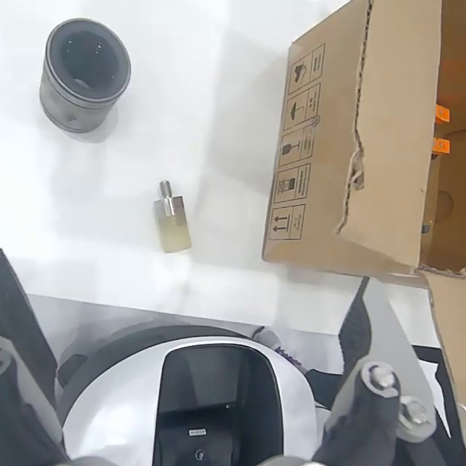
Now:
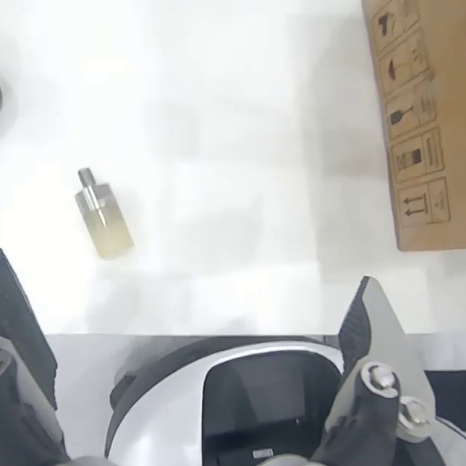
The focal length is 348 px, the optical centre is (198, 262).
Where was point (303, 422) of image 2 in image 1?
[232, 407]
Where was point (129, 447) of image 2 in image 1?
[84, 425]
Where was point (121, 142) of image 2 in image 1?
[186, 164]
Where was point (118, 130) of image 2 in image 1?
[185, 155]
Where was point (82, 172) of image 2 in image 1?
[162, 184]
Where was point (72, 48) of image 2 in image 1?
[162, 83]
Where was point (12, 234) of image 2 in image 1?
[97, 221]
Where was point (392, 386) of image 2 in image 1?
on the gripper
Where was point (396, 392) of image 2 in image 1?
on the gripper
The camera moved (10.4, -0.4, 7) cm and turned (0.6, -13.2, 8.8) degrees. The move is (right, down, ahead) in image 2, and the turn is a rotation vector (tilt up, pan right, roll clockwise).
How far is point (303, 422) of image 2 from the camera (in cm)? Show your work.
Same point in image 1: (232, 407)
Lens distortion: small
Corrected for the turn = (232, 407) rotated by (-0.6, 13.2, -8.8) degrees = (341, 406)
Shift in x = 341 − 303 = 38 px
Pixels from centre = 341 − 198 = 143 px
Depth = (focal length × move right − pixels from centre × move ahead) ÷ shift = (348 × 10.4 − 143 × 7) ÷ 38 = (3619.2 − 1001) ÷ 38 = 2618.2 ÷ 38 = 68.9 cm
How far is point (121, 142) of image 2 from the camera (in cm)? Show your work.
Same point in image 1: (186, 164)
Lens distortion: small
Corrected for the turn = (186, 164) rotated by (-0.6, 13.2, -8.8) degrees = (252, 163)
Shift in x = 252 − 121 = 131 px
Pixels from centre = 252 − 198 = 54 px
Depth = (focal length × move right − pixels from centre × move ahead) ÷ shift = (348 × 10.4 − 54 × 7) ÷ 131 = (3619.2 − 378) ÷ 131 = 3241.2 ÷ 131 = 24.7 cm
